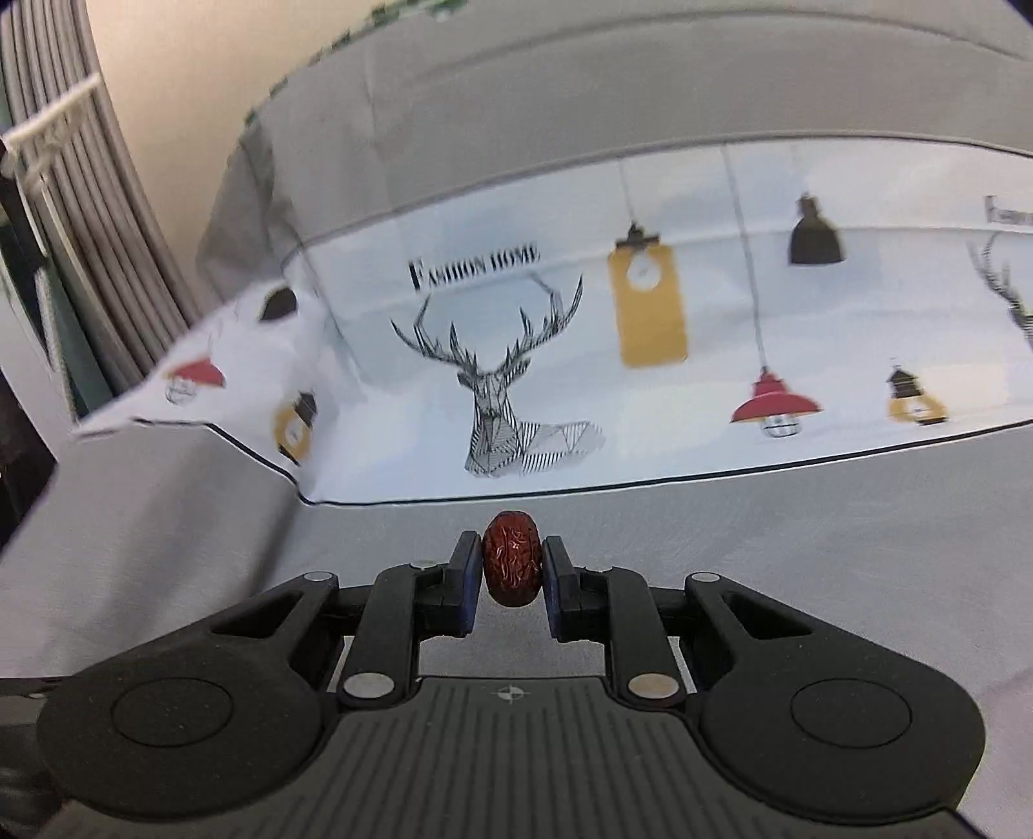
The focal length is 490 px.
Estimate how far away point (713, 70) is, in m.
0.312
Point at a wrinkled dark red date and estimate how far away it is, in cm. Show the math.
Pixel: (512, 559)
Opposite edges: (512, 510), (512, 607)
Apparent size = 607 - 510 = 97 px
Real size ≈ 2.9 cm
Distance = focal length · real size / apparent size = 490 · 2.9 / 97 = 14.6 cm
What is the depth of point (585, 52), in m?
0.332
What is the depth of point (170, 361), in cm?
40.9
